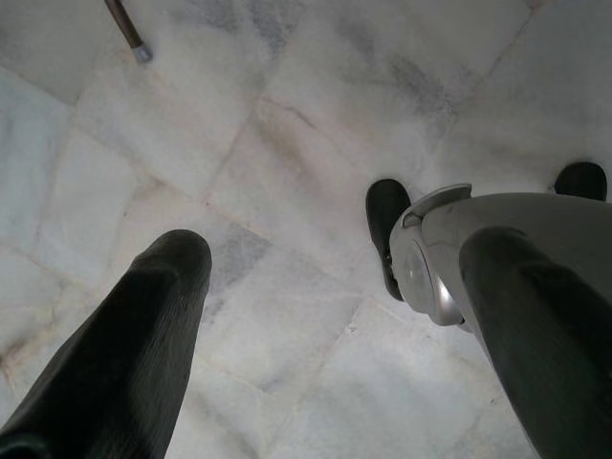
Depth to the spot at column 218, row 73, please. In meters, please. About 0.600 m.
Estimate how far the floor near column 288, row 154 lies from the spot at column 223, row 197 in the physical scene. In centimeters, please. They're about 12.6 cm apart.
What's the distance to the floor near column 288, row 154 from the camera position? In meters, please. The floor near column 288, row 154 sits about 0.604 m away.
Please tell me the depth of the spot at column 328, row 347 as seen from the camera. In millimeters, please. That's 636 mm.
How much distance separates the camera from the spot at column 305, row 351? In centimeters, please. 64.1 cm, roughly.
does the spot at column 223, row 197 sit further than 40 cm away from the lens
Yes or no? Yes
